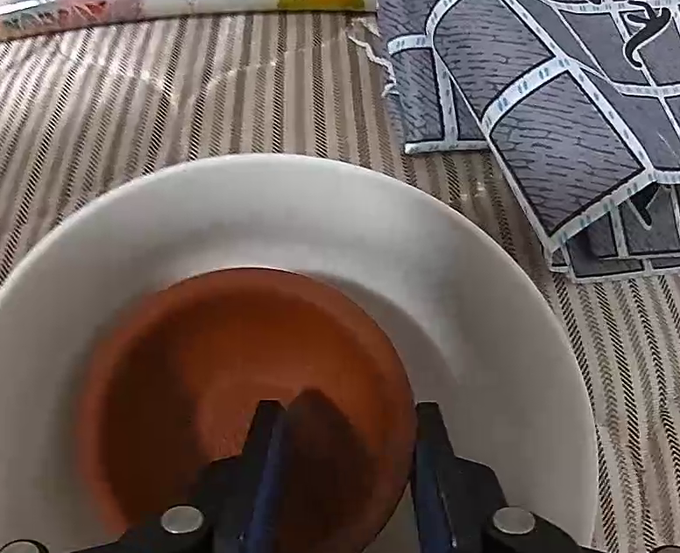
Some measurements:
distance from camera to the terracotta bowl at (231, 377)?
Approx. 12.1 cm.
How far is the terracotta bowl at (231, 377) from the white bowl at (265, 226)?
Approx. 3.5 cm.
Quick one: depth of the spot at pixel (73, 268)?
Approx. 10.1 cm.
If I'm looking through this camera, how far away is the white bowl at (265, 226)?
Approx. 11.8 cm.
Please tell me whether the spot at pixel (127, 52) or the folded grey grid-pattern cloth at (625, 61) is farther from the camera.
The spot at pixel (127, 52).
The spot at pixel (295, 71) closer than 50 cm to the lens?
Yes.
